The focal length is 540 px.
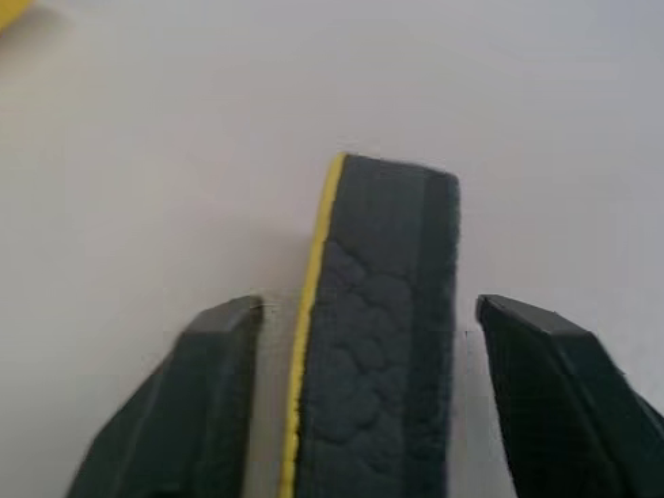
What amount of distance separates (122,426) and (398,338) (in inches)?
1.56

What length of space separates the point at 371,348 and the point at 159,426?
32 millimetres

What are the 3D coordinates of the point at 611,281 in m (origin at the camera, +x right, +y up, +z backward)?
(0.070, -0.008, -0.134)

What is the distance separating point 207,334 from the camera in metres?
0.074

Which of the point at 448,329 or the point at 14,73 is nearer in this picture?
the point at 448,329

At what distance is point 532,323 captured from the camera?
78mm

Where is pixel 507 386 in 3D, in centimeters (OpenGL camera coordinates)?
(2.8, -2.2, -8.5)

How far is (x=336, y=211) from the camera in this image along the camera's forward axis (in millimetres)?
94

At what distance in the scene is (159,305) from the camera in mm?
115

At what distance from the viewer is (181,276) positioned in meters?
0.119

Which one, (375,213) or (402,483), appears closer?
(402,483)

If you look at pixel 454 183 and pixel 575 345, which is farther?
pixel 454 183

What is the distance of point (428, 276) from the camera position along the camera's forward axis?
0.286 feet

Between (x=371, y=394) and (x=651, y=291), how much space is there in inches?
3.91

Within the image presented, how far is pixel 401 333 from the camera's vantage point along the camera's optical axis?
81mm

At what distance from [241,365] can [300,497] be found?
0.073 ft

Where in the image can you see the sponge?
(375, 387)

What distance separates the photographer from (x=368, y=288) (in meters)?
0.085
